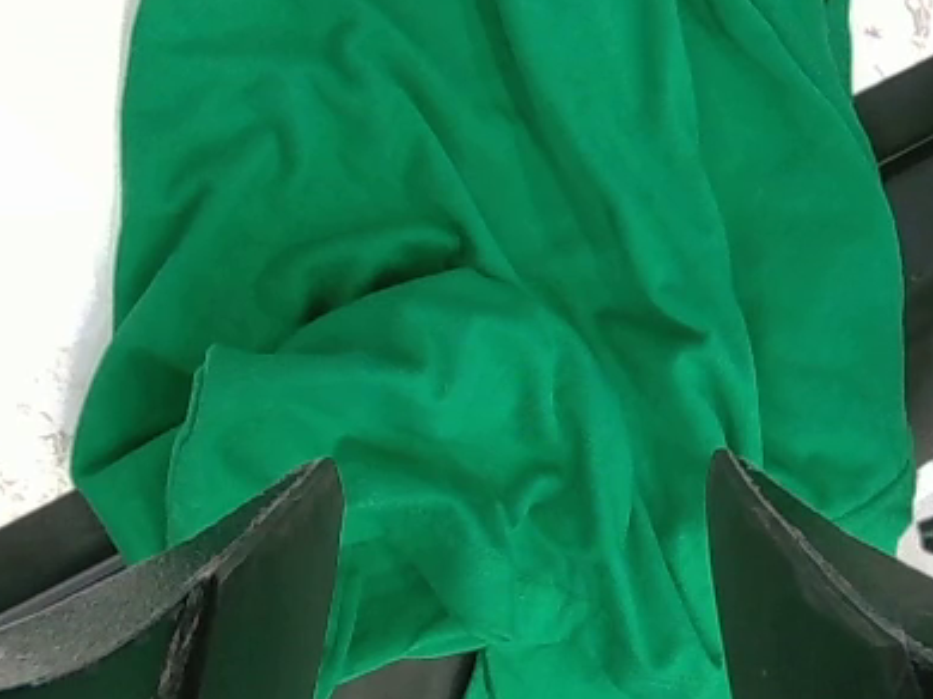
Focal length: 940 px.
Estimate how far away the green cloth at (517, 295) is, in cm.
28.6
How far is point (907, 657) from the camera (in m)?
0.074
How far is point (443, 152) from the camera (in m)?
0.264
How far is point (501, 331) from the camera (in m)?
0.264
